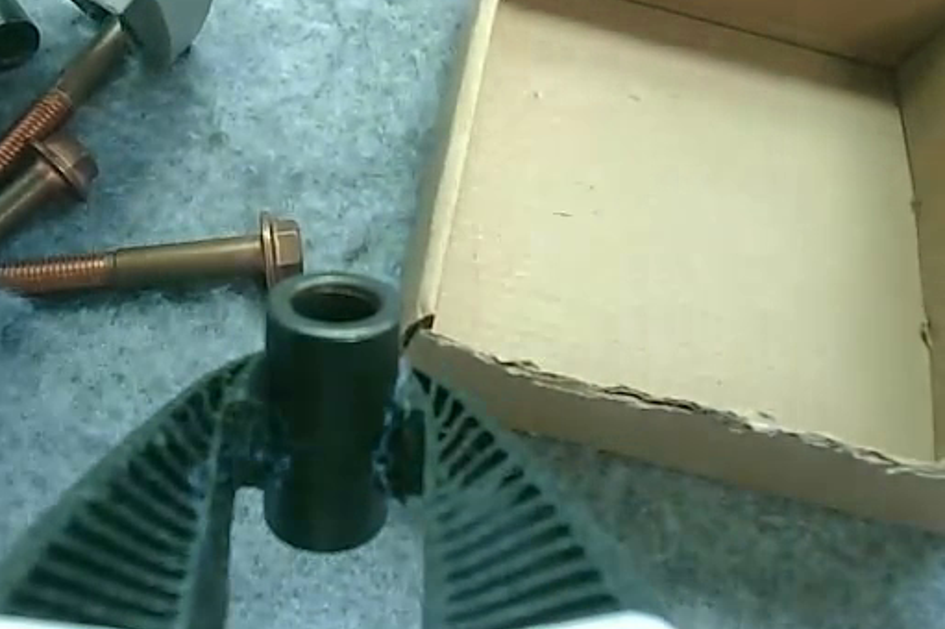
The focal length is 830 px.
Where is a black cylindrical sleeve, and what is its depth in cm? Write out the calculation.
Pixel: (330, 398)
Edge pixels: (332, 274), (332, 550)
Apparent size = 550 − 274 = 276 px
Real size ≈ 3.9 cm
Distance = focal length × real size / apparent size = 830 × 3.9 / 276 = 11.7 cm
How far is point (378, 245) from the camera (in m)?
0.224
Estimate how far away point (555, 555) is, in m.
0.087
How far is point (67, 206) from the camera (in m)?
0.217
